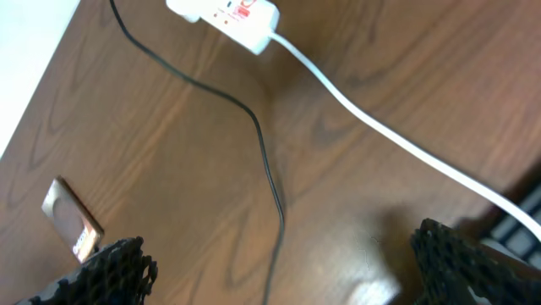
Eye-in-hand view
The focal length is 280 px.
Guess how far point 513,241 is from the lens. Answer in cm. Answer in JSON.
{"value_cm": 24}
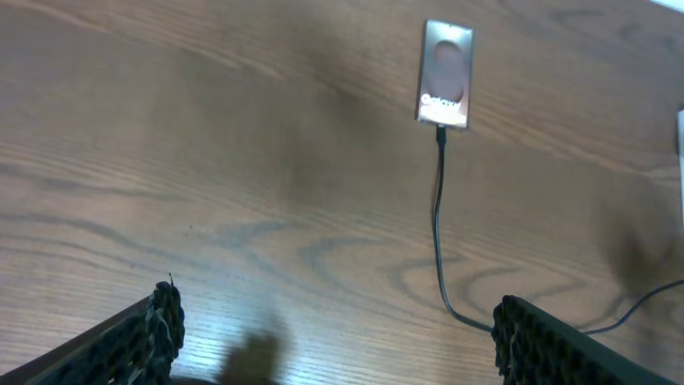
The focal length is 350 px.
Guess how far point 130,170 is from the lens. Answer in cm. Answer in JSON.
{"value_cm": 40}
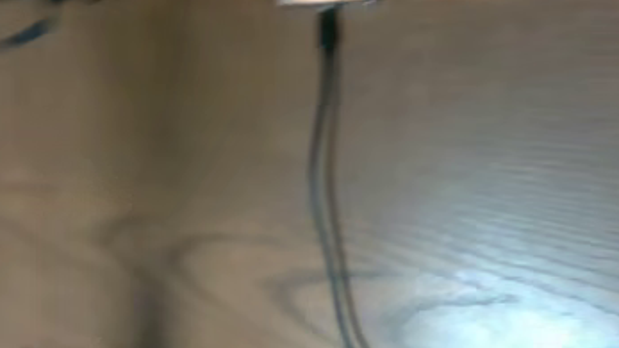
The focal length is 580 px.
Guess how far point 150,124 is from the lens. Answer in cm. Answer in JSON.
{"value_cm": 50}
